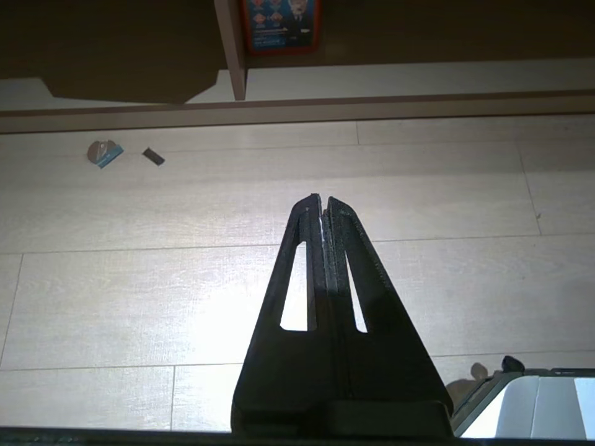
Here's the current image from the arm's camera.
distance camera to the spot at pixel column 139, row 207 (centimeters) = 73.1
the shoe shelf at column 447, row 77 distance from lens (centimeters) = 74.8
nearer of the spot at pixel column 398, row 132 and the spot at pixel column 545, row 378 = spot at pixel column 545, row 378
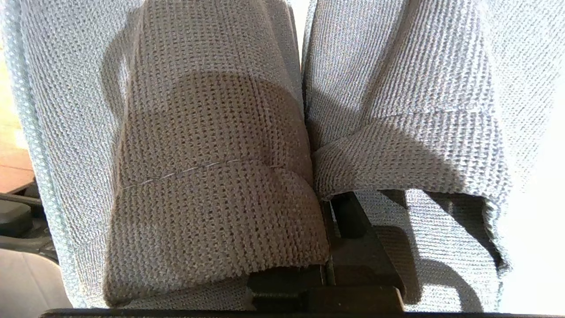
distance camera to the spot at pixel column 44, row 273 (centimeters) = 23.7
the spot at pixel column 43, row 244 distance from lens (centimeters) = 24.4
